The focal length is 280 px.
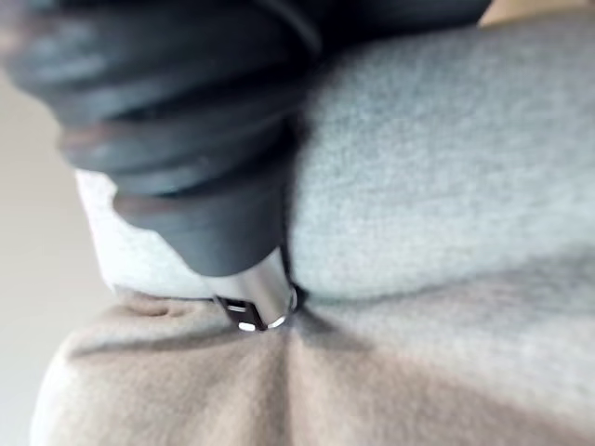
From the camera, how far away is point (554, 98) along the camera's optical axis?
0.060 m

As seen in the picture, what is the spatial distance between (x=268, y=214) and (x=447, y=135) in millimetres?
48

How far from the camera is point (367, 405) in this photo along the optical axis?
0.219ft

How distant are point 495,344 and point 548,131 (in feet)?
0.168

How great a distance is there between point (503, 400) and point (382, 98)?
0.251 ft

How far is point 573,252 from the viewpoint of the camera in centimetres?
6.3

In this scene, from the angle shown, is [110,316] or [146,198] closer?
[146,198]

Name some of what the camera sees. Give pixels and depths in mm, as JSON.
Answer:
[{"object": "cushion", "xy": [446, 186], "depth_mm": 68}]

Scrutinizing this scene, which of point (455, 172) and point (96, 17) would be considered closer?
point (96, 17)

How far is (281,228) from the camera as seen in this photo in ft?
0.262

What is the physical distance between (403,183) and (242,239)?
0.044 meters

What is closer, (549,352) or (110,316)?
(549,352)

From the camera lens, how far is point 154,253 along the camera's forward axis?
0.292 feet

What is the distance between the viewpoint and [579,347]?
59 millimetres

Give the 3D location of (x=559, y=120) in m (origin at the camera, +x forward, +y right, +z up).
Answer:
(0.060, 0.059, 0.025)

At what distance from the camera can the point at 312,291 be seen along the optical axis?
9.0cm

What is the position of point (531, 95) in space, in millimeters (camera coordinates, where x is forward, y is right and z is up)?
(61, 54, 31)

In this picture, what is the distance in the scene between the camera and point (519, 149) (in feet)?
0.209
